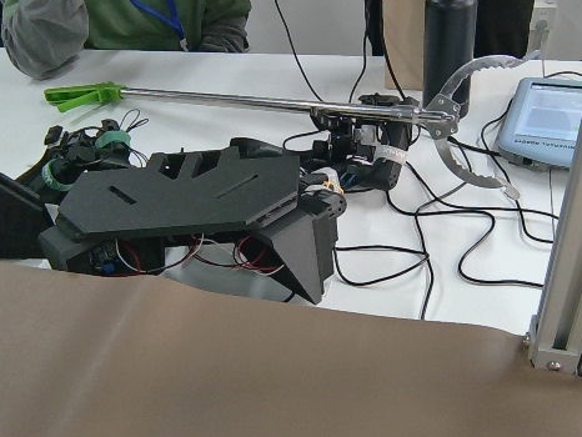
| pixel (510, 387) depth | 40.1 cm. |
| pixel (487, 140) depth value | 81.0 cm. |
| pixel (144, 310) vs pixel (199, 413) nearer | Pixel (199, 413). |
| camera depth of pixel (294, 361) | 44.4 cm. |
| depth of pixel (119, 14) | 128.1 cm. |
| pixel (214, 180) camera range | 60.3 cm. |
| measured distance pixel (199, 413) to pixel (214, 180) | 25.6 cm. |
